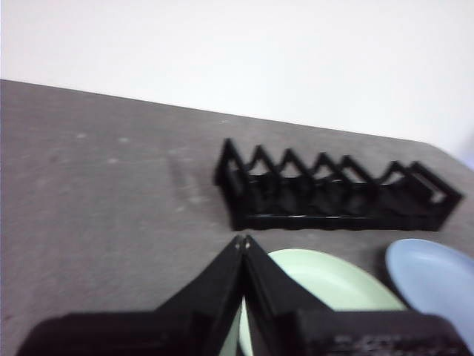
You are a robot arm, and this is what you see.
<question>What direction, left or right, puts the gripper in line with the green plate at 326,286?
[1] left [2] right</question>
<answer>2</answer>
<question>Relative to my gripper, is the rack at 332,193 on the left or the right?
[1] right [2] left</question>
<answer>1</answer>
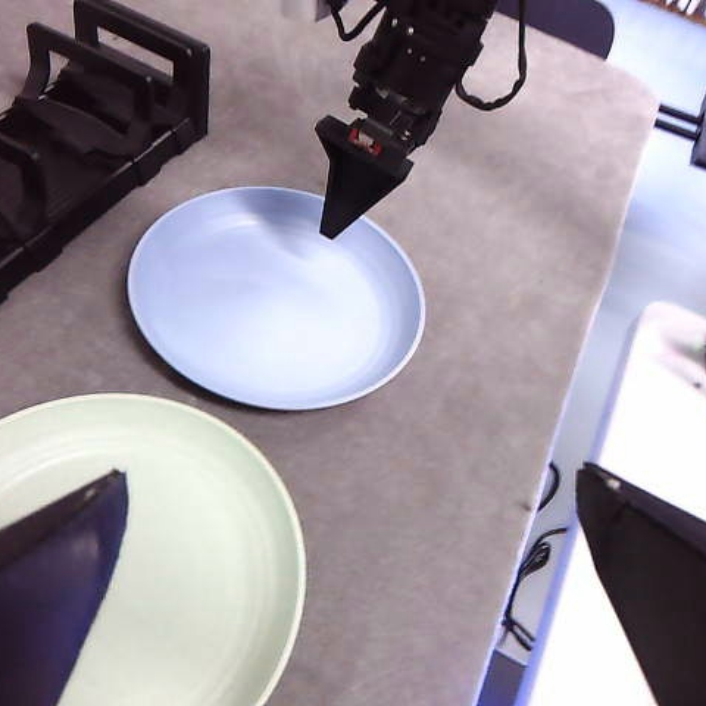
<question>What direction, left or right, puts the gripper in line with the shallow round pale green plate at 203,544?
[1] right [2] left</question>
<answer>2</answer>
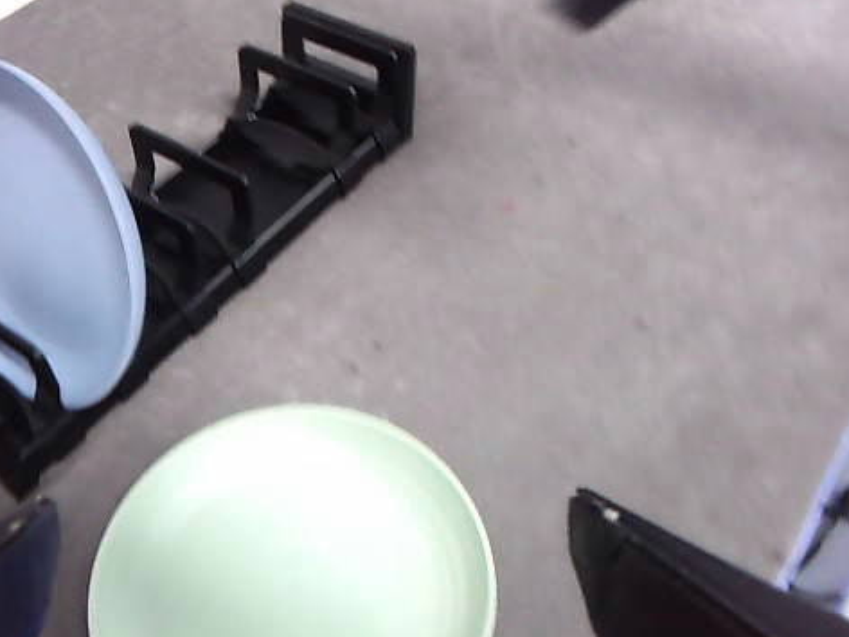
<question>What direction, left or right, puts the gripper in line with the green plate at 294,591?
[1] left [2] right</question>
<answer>1</answer>
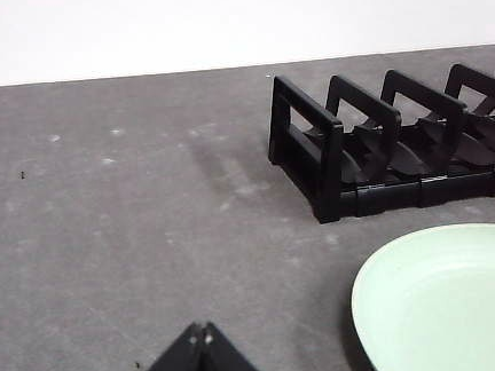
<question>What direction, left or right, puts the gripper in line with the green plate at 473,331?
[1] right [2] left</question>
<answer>1</answer>
